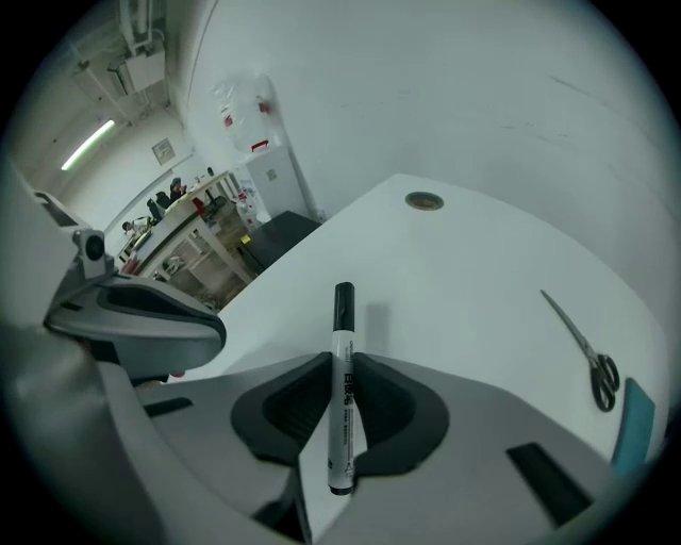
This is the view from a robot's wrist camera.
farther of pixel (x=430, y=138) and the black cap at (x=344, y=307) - Pixel (x=430, y=138)
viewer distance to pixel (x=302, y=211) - 1085 mm
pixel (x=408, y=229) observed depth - 213 mm
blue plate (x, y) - Not visible
